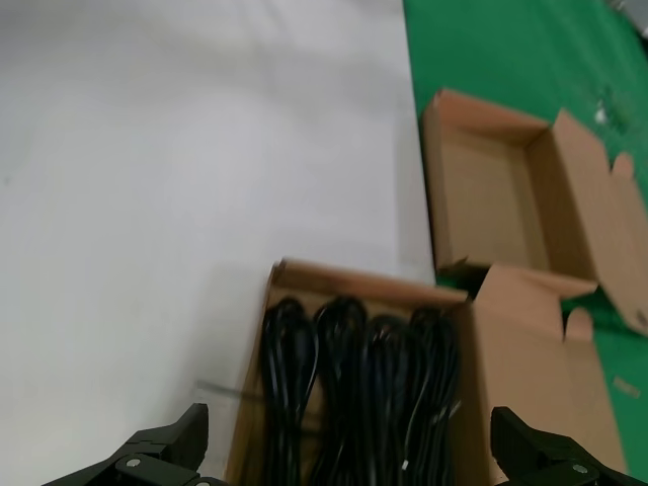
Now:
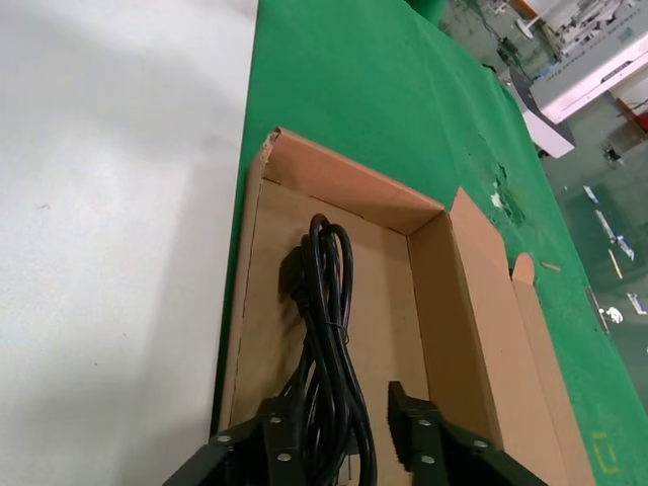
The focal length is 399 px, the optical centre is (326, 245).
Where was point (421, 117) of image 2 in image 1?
[530, 59]
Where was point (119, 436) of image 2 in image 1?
[397, 236]
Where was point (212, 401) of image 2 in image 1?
[429, 227]
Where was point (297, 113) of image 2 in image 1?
[441, 76]
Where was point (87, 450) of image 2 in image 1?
[387, 239]
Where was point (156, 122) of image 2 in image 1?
[372, 97]
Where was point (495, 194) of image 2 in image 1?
[600, 111]
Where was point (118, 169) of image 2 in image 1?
[364, 124]
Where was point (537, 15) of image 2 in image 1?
out of view
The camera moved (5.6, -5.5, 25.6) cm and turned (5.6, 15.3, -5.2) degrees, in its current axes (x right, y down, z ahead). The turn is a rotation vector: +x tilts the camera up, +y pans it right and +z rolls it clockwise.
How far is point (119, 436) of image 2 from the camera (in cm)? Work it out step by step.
Match in image 1: (397, 236)
Lens distortion: small
Corrected for the turn = (397, 236) rotated by (-5.6, -15.3, 5.2) degrees = (288, 277)
Parallax in x = 288 - 119 = 169 px
Pixels from centre = 288 - 326 = -38 px
Depth = (focal length * move right - pixels from centre * move ahead) / parallax = (399 * 5.6 - (-38) * 25.6) / 169 = (2234.4 - (-972.8)) / 169 = 3207.2 / 169 = 19.0 cm
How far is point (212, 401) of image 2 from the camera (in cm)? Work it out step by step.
Match in image 1: (429, 227)
Lens distortion: small
Corrected for the turn = (429, 227) rotated by (-5.6, -15.3, 5.2) degrees = (320, 271)
Parallax in y = 271 - 401 = -130 px
Pixels from centre = 271 - 245 = 26 px
Depth = (focal length * move down - pixels from centre * move ahead) / parallax = (399 * (-5.5) - 26 * 25.6) / (-130) = (-2194.5 - 665.6) / (-130) = -2860.1 / (-130) = 22.0 cm
